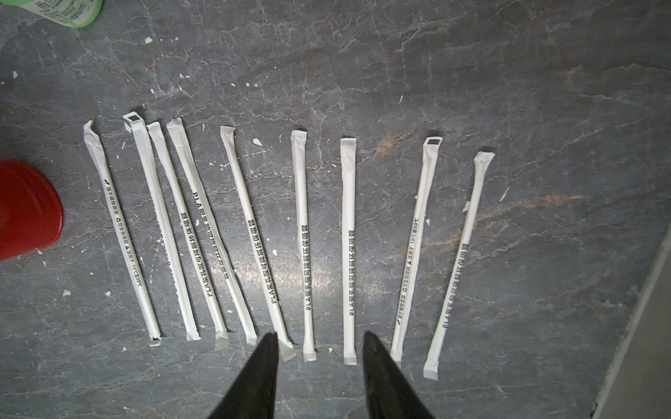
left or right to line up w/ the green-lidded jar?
left
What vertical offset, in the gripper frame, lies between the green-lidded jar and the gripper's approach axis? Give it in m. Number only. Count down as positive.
-0.135
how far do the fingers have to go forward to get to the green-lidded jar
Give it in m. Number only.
0.170
